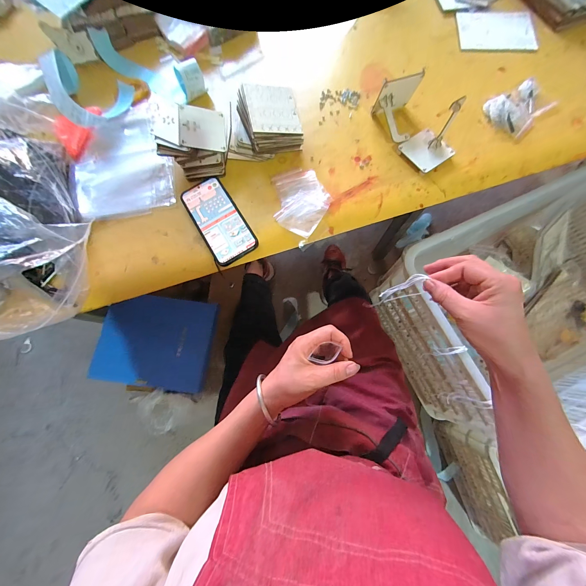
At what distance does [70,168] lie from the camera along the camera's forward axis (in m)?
0.479

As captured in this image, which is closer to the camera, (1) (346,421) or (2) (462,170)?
(1) (346,421)

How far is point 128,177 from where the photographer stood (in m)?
0.462

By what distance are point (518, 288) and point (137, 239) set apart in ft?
1.780

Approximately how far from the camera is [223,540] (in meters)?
0.196

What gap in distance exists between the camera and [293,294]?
3.880 feet

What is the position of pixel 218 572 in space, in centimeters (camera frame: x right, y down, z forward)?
(-5.3, 20.1, 17.8)

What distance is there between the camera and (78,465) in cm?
101.4

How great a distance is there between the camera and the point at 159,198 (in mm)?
454

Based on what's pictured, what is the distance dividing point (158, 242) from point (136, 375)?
0.484 m

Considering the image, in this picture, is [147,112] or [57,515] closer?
[147,112]

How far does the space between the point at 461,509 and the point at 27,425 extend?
5.924ft

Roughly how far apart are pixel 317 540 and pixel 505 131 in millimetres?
681

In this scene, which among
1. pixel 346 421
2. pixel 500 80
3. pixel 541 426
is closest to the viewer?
pixel 541 426

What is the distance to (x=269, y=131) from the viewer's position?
412 millimetres

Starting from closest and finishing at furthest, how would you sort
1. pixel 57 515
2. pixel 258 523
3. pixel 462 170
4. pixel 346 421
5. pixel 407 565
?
pixel 407 565 → pixel 258 523 → pixel 346 421 → pixel 462 170 → pixel 57 515

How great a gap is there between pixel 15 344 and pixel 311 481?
150.9cm

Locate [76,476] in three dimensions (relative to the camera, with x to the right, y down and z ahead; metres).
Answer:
(-0.885, 0.752, 1.009)

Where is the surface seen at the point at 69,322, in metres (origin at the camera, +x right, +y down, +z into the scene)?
(-0.990, 0.129, 1.090)

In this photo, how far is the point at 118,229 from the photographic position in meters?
0.429

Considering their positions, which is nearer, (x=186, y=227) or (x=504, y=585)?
(x=504, y=585)

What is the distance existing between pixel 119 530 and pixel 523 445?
0.445 metres

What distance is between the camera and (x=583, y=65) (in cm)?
50.9
